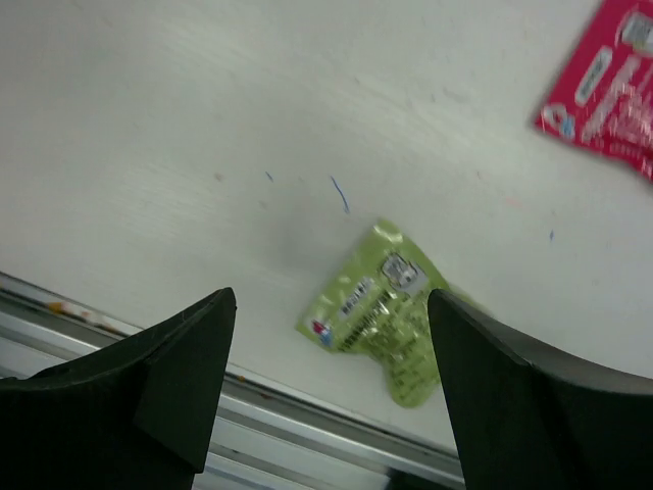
In this image, which is closer: pixel (30, 308) or pixel (607, 81)? Reply in plain English. Pixel (607, 81) is nearer the lens.
Find the depth of the small pale green packet at (383, 316). Reply in plain English. It's roughly 26.0 centimeters from the lens.
How far from the camera would you say pixel (494, 103) is? Reply in plain English. Roughly 24.2 centimeters.
Range to pixel (374, 74)? Reply in plain English. Roughly 24.1 centimeters.
For this image, determine the depth of pixel (383, 327). Reply in plain English. Pixel (383, 327) sits about 26.1 centimeters away.
Looking at this photo, what's the depth of pixel (366, 260)? Reply in plain English. Its depth is about 25.9 centimeters.
